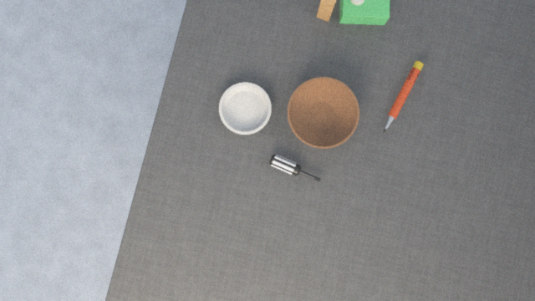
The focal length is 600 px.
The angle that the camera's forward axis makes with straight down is 4 degrees.
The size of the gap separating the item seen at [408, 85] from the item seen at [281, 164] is 12.5 centimeters.
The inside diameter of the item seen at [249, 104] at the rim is 7.5 centimeters.
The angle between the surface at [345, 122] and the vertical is 46 degrees.
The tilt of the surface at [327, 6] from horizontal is 90 degrees.
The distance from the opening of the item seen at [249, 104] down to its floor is 1.4 centimeters.
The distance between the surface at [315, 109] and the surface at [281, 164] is 10.7 centimeters.
